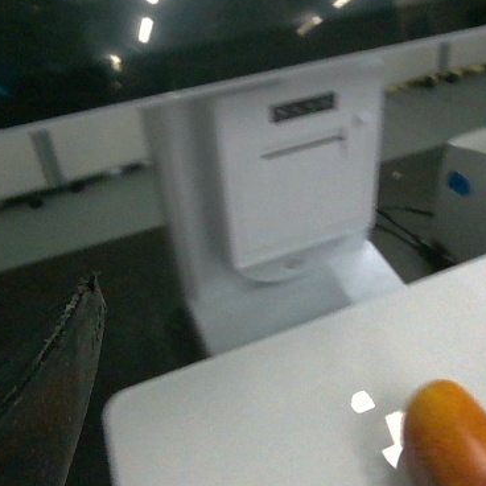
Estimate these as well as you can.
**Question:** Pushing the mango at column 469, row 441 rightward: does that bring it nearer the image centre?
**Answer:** no

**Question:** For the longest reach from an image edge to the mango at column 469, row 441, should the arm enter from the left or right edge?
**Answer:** left

